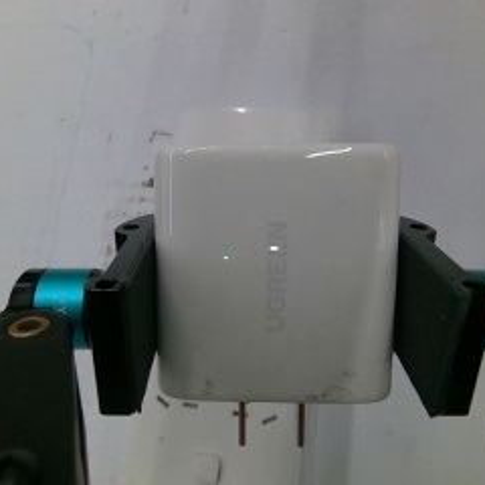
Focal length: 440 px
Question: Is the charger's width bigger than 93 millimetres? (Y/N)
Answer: N

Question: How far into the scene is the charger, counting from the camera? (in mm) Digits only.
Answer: 92

